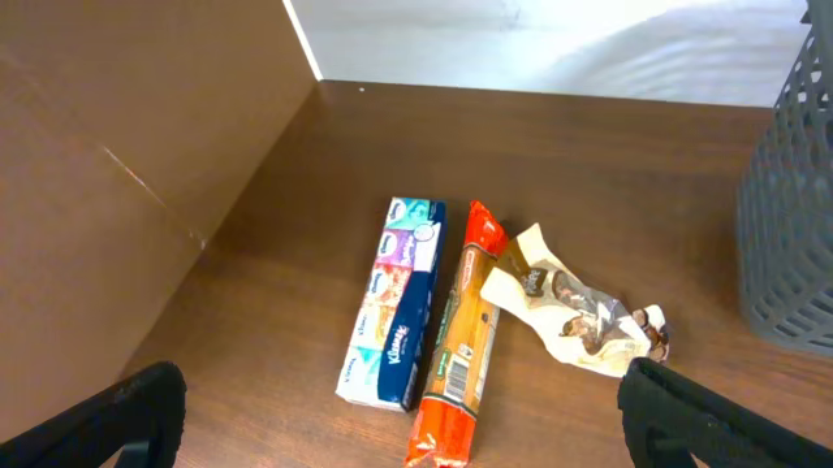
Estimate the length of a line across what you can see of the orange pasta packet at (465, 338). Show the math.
Real span ≈ 6.2 cm
Endpoints: (439, 333), (491, 344)
Span in pixels = sqrt((491 - 439)^2 + (344 - 333)^2) = 53 px
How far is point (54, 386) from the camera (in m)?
0.50
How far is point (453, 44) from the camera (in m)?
0.71
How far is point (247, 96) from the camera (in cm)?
70.8
